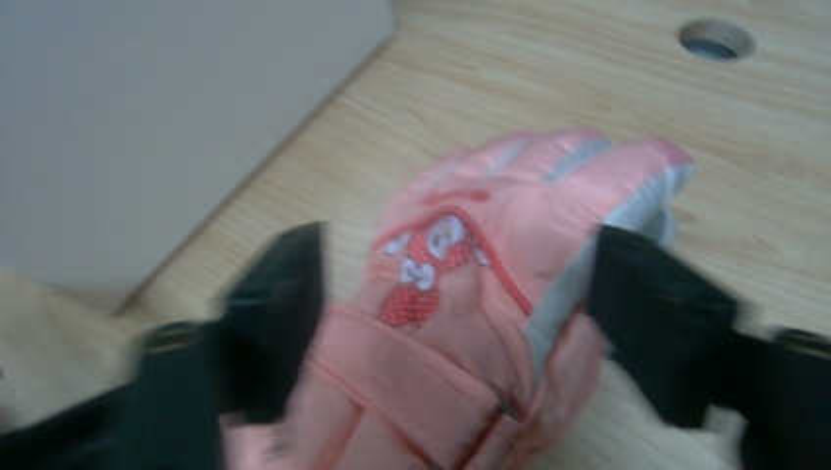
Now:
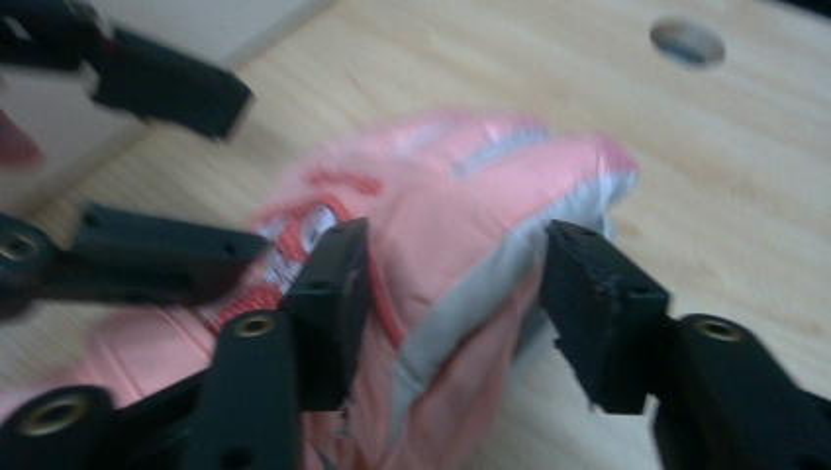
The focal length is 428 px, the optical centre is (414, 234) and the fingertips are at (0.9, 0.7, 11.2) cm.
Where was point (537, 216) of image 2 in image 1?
[622, 205]
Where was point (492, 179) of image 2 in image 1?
[578, 181]
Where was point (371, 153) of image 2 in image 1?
[469, 173]
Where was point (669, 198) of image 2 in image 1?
[719, 184]
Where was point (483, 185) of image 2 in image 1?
[571, 186]
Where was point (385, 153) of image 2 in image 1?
[481, 172]
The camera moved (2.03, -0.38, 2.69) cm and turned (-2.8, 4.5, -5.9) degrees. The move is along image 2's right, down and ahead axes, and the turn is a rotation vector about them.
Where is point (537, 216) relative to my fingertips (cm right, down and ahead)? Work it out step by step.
Same point in image 1: (622, 205)
Lens distortion: small
Without the rotation = (622, 205) rotated by (2.8, -4.5, 5.9) degrees = (585, 205)
Disparity in x = 585 - 537 = 48 px
Pixels from centre = 585 - 414 = 171 px
Depth = (focal length * move right - pixels from centre * move ahead) / disparity = (428 * 2.03 - 171 * 2.69) / 48 = (868.84 - 459.99) / 48 = 408.85 / 48 = 8.5 cm
Right of the camera = (x - centre x) * depth / focal length = (537 - 414) * 8.5 / 428 = 2.4 cm
Down from the camera = (y - centre y) * depth / focal length = (216 - 234) * 8.5 / 428 = -0.4 cm
Offset = (right, down, depth) - fingertips = (2.4, -0.4, 8.5) - (0.9, 0.7, 11.2) = (1.5, -1.1, -2.7) cm
Between the fingers? no
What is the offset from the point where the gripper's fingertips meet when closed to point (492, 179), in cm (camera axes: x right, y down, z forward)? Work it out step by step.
Same point in image 1: (578, 181)
Lens distortion: small
Without the rotation = (578, 181) rotated by (2.8, -4.5, 5.9) degrees = (547, 177)
Disparity in x = 547 - 492 = 55 px
Pixels from centre = 547 - 414 = 133 px
Depth = (focal length * move right - pixels from centre * move ahead) / disparity = (428 * 2.03 - 133 * 2.69) / 55 = (868.84 - 357.77) / 55 = 511.07 / 55 = 9.3 cm
Right of the camera = (x - centre x) * depth / focal length = (492 - 414) * 9.3 / 428 = 1.7 cm
Down from the camera = (y - centre y) * depth / focal length = (179 - 234) * 9.3 / 428 = -1.2 cm
Offset = (right, down, depth) - fingertips = (1.7, -1.2, 9.3) - (0.9, 0.7, 11.2) = (0.8, -1.9, -1.9) cm
Between the fingers? no
